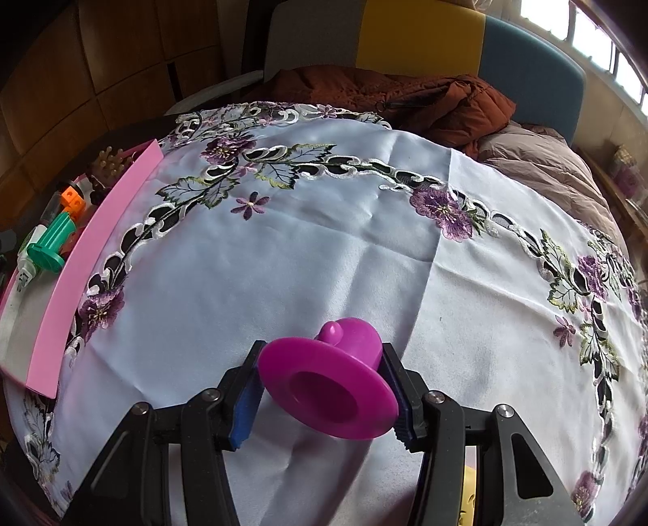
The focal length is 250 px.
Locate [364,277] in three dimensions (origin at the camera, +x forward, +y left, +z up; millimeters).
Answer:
(145, -25, 3)

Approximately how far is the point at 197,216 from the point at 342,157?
0.466 ft

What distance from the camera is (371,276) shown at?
0.145 meters

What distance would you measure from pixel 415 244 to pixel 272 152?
16.6 cm

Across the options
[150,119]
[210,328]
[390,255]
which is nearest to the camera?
[210,328]

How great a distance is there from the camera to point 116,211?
0.169 m

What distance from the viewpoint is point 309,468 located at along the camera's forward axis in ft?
0.293

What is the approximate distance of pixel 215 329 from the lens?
0.408 ft

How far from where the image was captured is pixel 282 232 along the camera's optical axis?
0.527ft

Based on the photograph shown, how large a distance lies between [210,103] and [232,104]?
49.2 centimetres

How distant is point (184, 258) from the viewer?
14.9 cm

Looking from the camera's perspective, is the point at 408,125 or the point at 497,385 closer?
the point at 497,385

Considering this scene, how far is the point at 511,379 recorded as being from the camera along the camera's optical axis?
109mm

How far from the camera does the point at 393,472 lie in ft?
0.287

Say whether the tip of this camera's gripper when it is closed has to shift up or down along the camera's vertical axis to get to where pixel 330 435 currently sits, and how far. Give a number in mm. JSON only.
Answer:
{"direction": "down", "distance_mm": 27}

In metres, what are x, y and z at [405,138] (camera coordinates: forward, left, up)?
(0.248, -0.098, 0.171)

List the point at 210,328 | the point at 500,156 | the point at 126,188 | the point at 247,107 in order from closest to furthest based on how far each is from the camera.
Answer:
the point at 210,328
the point at 126,188
the point at 247,107
the point at 500,156

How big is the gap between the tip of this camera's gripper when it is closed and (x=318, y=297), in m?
0.030

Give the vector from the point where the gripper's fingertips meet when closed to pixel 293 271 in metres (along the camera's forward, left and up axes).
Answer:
(0.016, 0.018, 0.044)

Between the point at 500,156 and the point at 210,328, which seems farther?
the point at 500,156

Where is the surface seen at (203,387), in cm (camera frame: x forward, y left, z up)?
(10.7, 6.0, -5.2)

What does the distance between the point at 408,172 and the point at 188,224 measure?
0.195 m

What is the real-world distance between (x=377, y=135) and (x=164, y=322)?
27.7 centimetres

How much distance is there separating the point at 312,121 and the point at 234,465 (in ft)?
1.127

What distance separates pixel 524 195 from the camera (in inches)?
8.19

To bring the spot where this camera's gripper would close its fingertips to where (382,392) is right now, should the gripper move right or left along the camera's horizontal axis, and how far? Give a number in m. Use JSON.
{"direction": "right", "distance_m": 0.018}

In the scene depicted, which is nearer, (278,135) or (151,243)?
(151,243)
